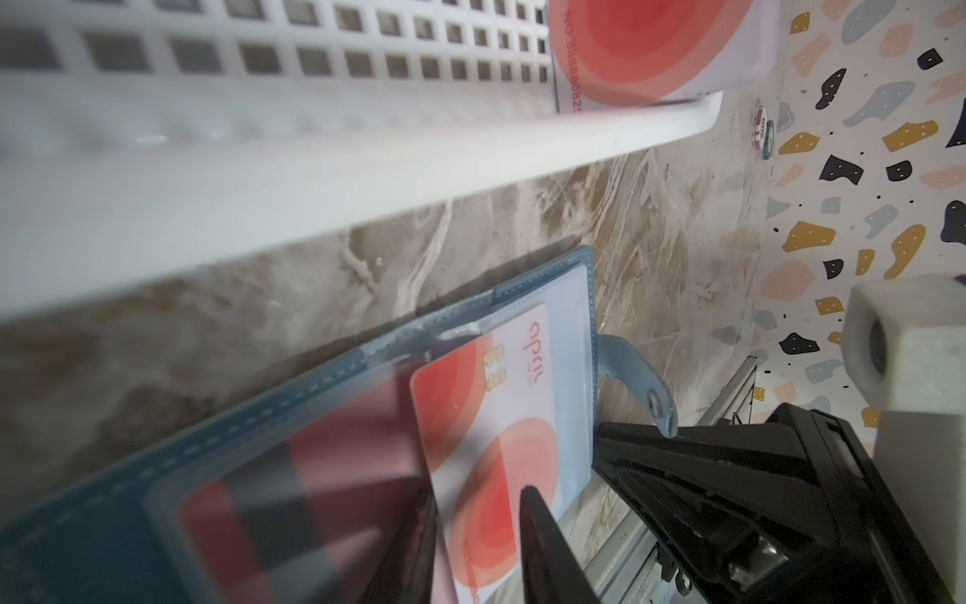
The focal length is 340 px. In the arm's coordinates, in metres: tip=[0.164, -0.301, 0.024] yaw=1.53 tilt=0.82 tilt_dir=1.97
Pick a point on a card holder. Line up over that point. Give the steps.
Card holder: at (118, 539)
Where the gripper would land: (461, 504)
Gap right in the image ≈ -0.066 m
Gap up in the image ≈ 0.025 m, ignoring height (the point only appears below the landing spot because of the viewpoint)
Image right, in the arm's axes = (cos(yaw), sin(yaw)) = (cos(1.53), sin(1.53)) = (0.041, 0.999)
Image up, in the arm's axes = (-sin(yaw), cos(yaw)) = (-0.999, 0.041)
Move = gap right · image right + gap up · image up = -0.066 · (0.041, 0.999) + 0.025 · (-0.999, 0.041) = (-0.028, -0.065) m
Goal = tip + move = (0.164, -0.301) + (-0.028, -0.065) = (0.136, -0.366) m
Length of the move = √((-0.028)² + (-0.065)²) = 0.071 m
Lined up before the move (within 0.02 m)? 0.071 ≥ 0.02, so no
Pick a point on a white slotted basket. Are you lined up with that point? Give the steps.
White slotted basket: at (209, 131)
Where the gripper would land: (461, 504)
Gap right in the image ≈ -0.049 m
Gap up in the image ≈ 0.086 m
Image right, in the arm's axes = (cos(yaw), sin(yaw)) = (cos(1.53), sin(1.53)) = (0.041, 0.999)
Image up, in the arm's axes = (-sin(yaw), cos(yaw)) = (-0.999, 0.041)
Move = gap right · image right + gap up · image up = -0.049 · (0.041, 0.999) + 0.086 · (-0.999, 0.041) = (-0.088, -0.045) m
Goal = tip + move = (0.164, -0.301) + (-0.088, -0.045) = (0.076, -0.346) m
Length of the move = √((-0.088)² + (-0.045)²) = 0.099 m
Lined up (within 0.02 m)? 0.099 ≥ 0.02, so no
